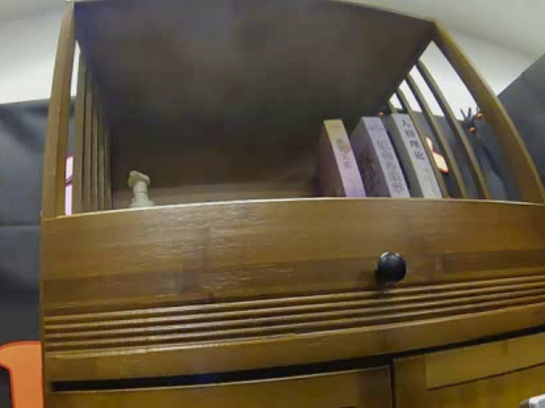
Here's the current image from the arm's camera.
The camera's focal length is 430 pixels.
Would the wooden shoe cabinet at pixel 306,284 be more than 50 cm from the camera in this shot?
no
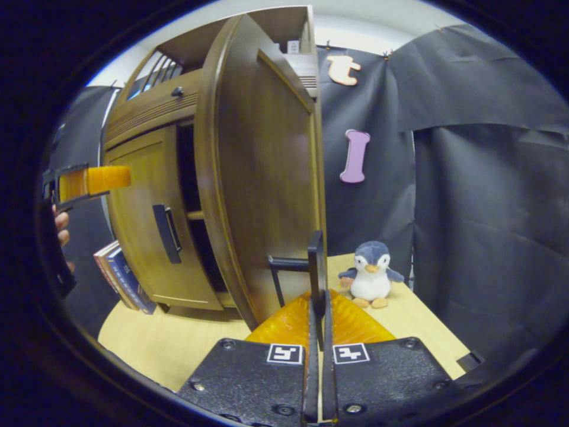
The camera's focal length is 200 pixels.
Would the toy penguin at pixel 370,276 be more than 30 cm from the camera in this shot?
yes
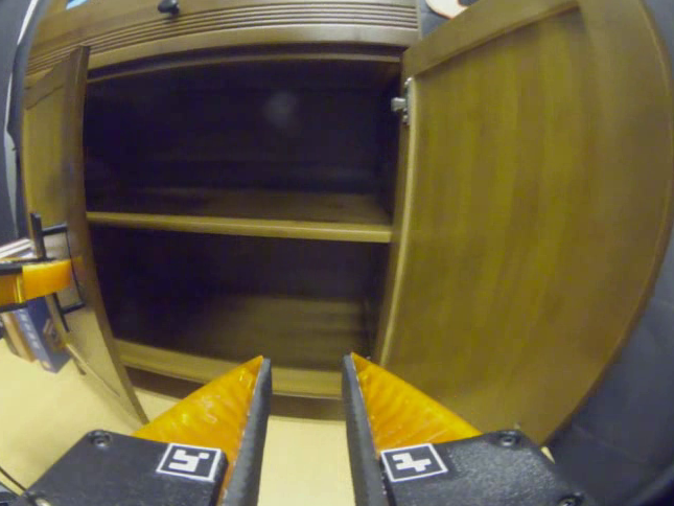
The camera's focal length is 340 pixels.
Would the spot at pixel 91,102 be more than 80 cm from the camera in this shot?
no
